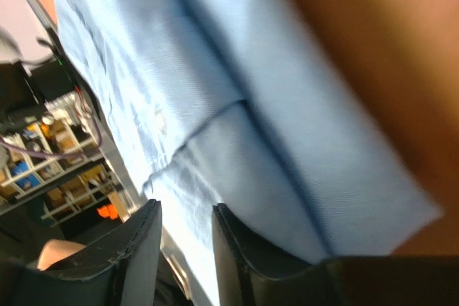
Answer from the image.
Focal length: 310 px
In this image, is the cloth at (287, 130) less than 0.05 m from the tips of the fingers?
No.
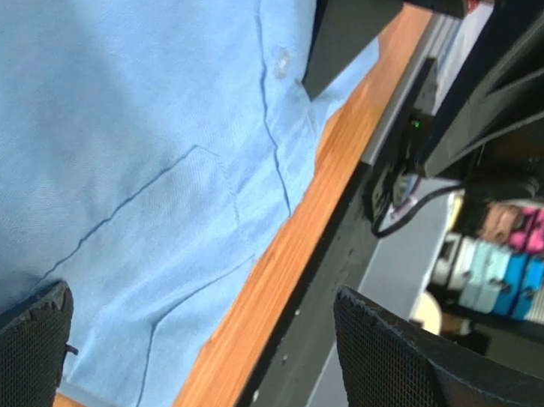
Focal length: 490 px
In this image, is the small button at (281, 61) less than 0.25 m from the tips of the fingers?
Yes.
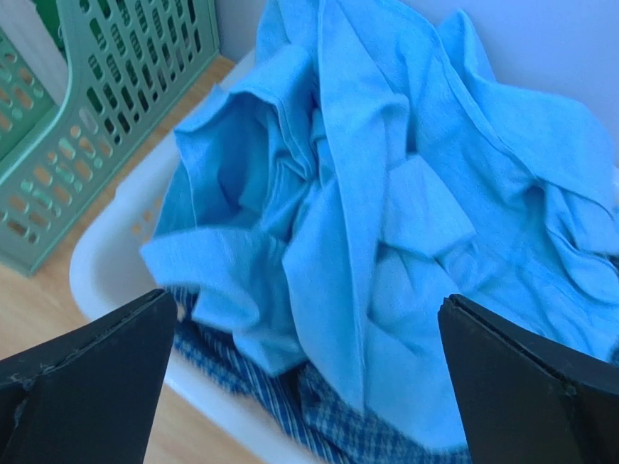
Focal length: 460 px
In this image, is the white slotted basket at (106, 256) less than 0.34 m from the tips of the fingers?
Yes.
